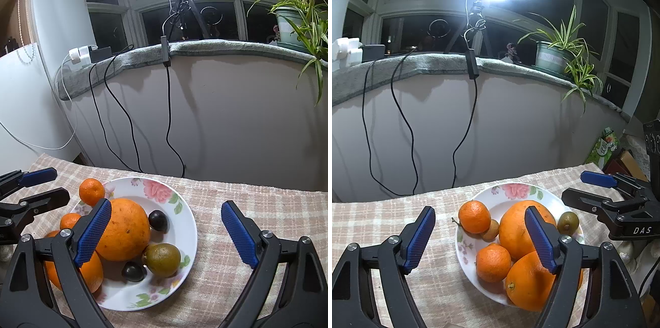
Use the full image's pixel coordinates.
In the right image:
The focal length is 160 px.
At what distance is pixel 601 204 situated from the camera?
4.45 inches

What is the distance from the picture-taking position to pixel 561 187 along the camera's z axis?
0.307 meters

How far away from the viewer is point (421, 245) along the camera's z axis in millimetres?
76

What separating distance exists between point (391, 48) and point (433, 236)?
1.162 m

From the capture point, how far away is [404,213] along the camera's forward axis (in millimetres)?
186

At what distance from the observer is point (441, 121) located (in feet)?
1.116

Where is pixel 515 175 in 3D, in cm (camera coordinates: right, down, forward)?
(7.8, 4.5, 59.9)

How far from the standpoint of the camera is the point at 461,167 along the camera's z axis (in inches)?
18.14

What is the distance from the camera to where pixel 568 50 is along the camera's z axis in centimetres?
35.1

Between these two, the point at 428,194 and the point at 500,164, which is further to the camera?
the point at 500,164

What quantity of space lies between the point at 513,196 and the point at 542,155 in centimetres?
40.0

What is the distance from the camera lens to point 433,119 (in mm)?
328

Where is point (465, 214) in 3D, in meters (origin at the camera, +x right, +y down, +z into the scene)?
(-0.030, 0.051, 0.150)

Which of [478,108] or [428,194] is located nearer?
[428,194]

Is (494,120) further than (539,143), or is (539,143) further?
(539,143)

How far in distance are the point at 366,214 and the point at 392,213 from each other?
0.044 meters

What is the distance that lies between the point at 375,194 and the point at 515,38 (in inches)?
48.75
